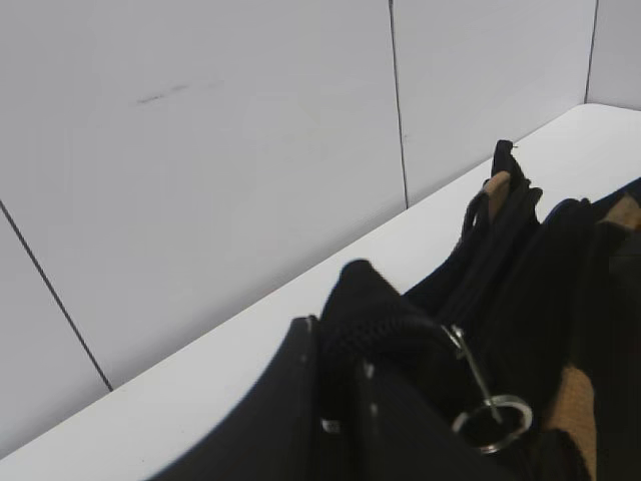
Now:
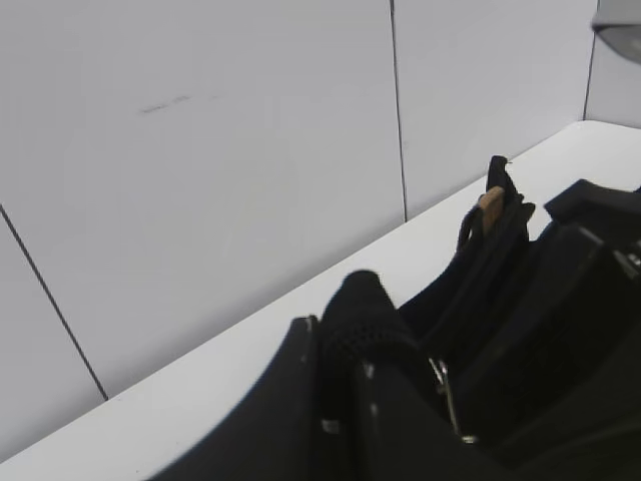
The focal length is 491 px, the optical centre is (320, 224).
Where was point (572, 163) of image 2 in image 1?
[574, 147]
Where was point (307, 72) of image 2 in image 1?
[306, 58]
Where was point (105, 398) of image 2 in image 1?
[109, 388]
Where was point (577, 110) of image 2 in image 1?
[578, 93]
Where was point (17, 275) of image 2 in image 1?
[17, 267]
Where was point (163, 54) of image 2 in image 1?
[159, 41]
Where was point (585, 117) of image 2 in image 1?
[586, 100]
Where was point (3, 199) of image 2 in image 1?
[0, 191]
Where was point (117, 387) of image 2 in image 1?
[121, 377]
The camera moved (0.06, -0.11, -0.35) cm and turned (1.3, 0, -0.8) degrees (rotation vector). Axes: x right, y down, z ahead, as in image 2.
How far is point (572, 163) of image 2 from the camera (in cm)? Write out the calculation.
Same point in image 1: (574, 147)
Lens distortion: small
Without the rotation = (574, 147) rotated by (-1.3, 0, 0.8) degrees = (574, 162)
Parallax in x = 574 - 572 = 2 px, too small to triangulate
Depth by eye ≈ 70.1 cm
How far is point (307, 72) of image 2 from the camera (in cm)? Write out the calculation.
Same point in image 1: (306, 58)
Lens distortion: small
Without the rotation = (306, 58) rotated by (-1.3, 0, 0.8) degrees = (308, 70)
Parallax in y = 70 - 72 = -2 px, too small to triangulate
Depth by eye ≈ 48.2 cm
